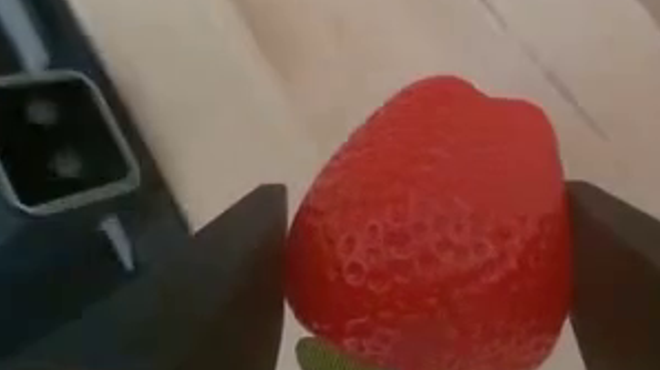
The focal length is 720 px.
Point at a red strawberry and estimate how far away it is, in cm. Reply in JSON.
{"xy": [432, 235], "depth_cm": 9.1}
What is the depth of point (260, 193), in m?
0.102
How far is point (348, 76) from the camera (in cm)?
20.0
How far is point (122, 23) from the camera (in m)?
0.237
